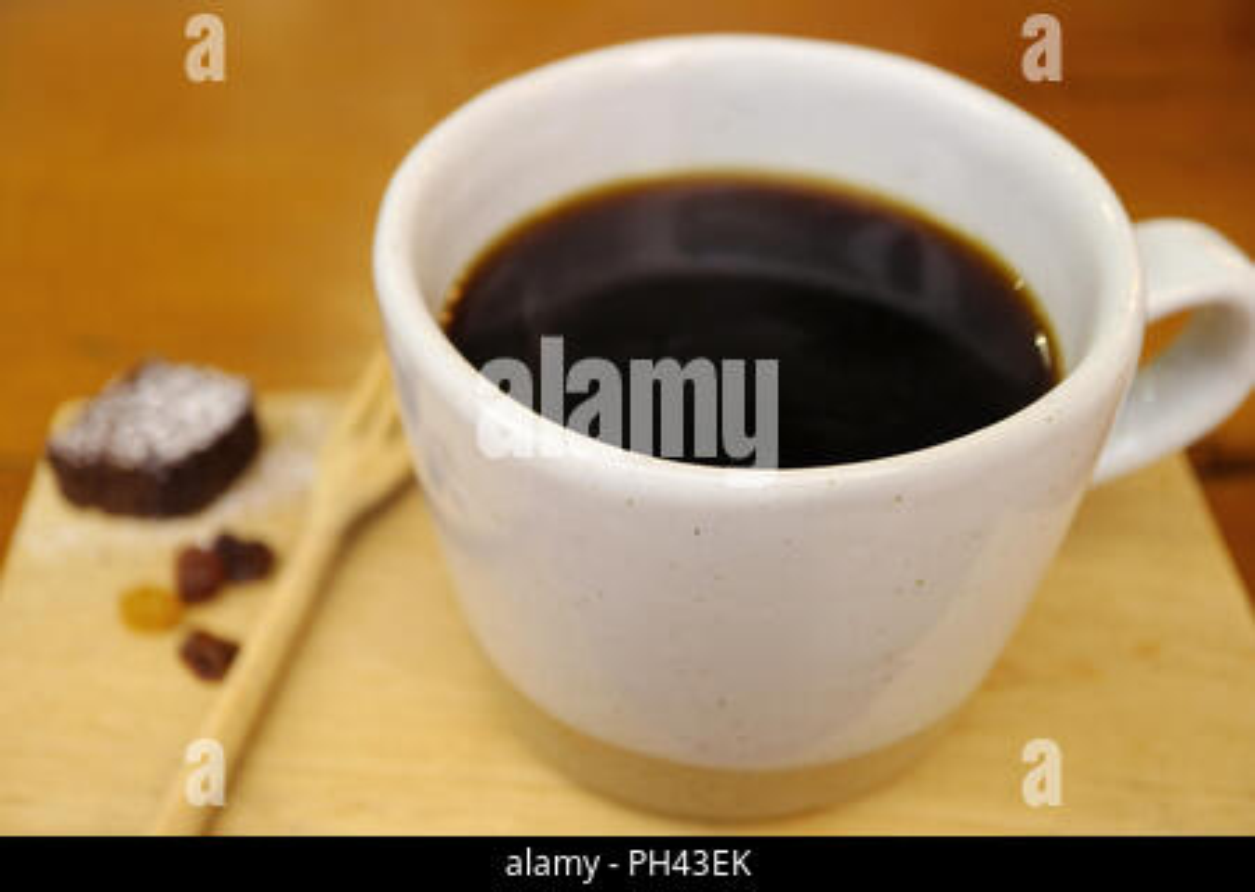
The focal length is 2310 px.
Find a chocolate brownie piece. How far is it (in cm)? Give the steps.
Location: (157, 441)
Endpoints: (57, 475), (252, 411)
Apparent span = sqrt((252 - 57)^2 + (475 - 411)^2) = 205 px
Real span: about 3.0 cm
Depth = focal length * real span / apparent span = 2310 * 3.0 / 205 = 33.8 cm
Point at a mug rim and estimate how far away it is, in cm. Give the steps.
Location: (665, 469)
Endpoints: (375, 246), (1139, 302)
Apparent span = sqrt((1139 - 375)^2 + (302 - 246)^2) = 766 px
Real span: about 8.9 cm
Depth = focal length * real span / apparent span = 2310 * 8.9 / 766 = 26.8 cm
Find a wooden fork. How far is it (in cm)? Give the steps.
Location: (302, 575)
Endpoints: (174, 832), (386, 363)
Apparent span = sqrt((386 - 174)^2 + (832 - 363)^2) = 515 px
Real span: about 7.3 cm
Depth = focal length * real span / apparent span = 2310 * 7.3 / 515 = 32.7 cm
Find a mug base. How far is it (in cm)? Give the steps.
Location: (698, 779)
Endpoints: (520, 734), (899, 773)
Apparent span = sqrt((899 - 520)^2 + (773 - 734)^2) = 381 px
Real span: about 4.8 cm
Depth = focal length * real span / apparent span = 2310 * 4.8 / 381 = 29.1 cm
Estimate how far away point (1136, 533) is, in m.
0.338
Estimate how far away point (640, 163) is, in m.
0.321
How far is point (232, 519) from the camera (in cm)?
34.1
